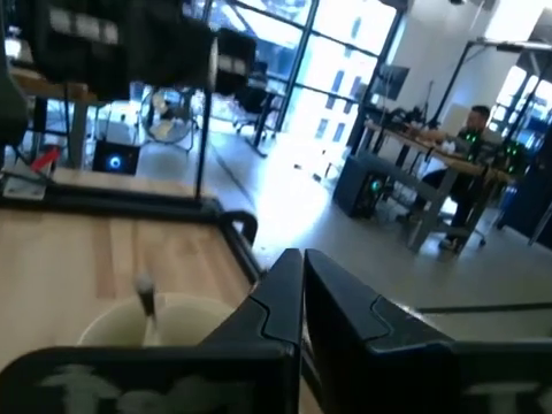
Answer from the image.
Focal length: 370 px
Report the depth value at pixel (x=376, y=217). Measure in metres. Maybe 3.52 metres.
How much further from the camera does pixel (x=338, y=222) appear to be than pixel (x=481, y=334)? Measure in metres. Approximately 0.94 metres.
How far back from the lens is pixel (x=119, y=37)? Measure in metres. Roughly 0.28 metres.
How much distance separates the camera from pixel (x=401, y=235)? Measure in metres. Depth: 3.35 metres.
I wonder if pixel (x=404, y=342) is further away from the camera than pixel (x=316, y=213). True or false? False.
